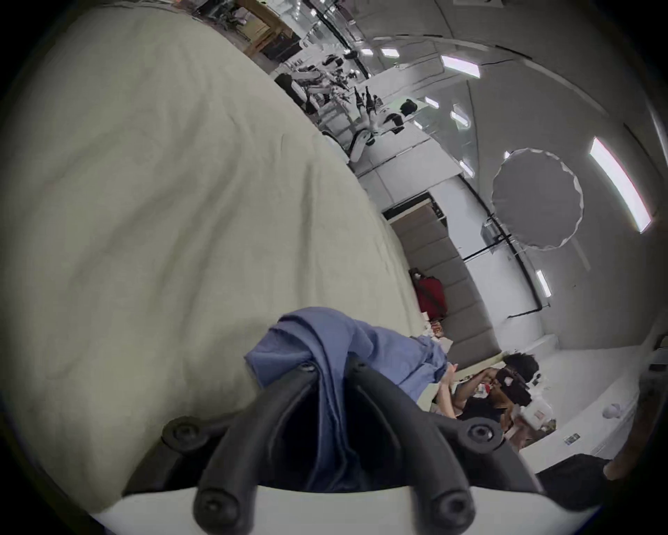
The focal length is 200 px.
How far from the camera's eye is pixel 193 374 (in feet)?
0.211

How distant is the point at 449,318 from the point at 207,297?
1176mm

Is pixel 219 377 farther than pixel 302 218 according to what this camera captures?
No

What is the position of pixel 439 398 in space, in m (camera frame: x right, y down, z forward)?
(0.456, 0.561, 0.653)

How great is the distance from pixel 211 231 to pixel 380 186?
336.9 cm

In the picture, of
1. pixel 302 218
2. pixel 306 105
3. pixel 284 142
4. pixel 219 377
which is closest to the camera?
pixel 219 377

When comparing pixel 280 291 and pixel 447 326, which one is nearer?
pixel 280 291

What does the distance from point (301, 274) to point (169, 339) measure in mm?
125

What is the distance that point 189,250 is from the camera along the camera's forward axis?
8.9 centimetres

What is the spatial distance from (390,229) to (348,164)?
1496mm

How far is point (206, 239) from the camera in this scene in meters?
0.102

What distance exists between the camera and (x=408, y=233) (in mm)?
1330

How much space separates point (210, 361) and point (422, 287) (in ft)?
3.555

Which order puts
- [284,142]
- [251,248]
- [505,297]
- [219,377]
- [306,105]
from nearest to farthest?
[219,377] < [251,248] < [284,142] < [306,105] < [505,297]

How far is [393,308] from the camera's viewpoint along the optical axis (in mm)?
436

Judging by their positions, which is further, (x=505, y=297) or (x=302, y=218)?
(x=505, y=297)

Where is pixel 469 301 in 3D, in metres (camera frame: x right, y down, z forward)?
(0.772, 0.189, 0.950)

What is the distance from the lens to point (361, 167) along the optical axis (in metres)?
3.458

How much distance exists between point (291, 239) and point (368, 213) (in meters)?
0.602

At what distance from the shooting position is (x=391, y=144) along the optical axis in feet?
10.652

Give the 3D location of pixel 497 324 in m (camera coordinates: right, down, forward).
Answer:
(5.173, 1.787, 4.710)

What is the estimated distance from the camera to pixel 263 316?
11.8 centimetres

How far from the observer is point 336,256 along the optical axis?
268 millimetres
